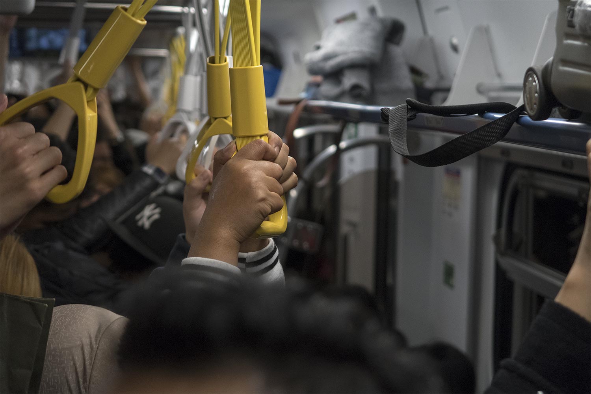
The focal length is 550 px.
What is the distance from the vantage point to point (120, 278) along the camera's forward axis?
4.18 feet

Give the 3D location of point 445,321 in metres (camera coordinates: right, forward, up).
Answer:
(0.69, 2.53, -0.57)

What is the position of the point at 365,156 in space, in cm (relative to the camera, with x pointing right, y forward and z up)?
(42, 330, 24)

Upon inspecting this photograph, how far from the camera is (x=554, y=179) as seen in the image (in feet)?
5.48

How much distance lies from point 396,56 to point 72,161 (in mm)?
1185

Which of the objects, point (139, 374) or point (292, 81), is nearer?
point (139, 374)

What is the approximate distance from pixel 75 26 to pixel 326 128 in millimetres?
1431

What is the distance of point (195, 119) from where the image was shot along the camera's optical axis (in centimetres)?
131

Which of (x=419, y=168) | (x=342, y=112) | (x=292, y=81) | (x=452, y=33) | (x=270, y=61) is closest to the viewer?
(x=342, y=112)

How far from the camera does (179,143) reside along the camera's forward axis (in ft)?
4.57

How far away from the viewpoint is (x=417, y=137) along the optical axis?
8.07 feet

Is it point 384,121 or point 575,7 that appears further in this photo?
point 384,121

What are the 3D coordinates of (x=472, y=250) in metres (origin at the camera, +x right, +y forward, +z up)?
(0.73, 2.26, -0.22)

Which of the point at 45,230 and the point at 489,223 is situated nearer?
the point at 45,230

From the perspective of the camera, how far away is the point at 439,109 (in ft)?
2.20

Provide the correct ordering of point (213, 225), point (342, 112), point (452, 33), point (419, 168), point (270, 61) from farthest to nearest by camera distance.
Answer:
1. point (270, 61)
2. point (419, 168)
3. point (452, 33)
4. point (342, 112)
5. point (213, 225)

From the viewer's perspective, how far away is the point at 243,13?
0.59m

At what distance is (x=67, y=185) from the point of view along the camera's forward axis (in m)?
0.66

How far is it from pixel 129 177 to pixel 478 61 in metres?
1.06

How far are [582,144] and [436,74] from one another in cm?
148

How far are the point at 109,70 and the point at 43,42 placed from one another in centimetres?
277

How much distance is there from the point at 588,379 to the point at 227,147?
0.43 m

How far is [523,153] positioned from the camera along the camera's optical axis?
176 centimetres
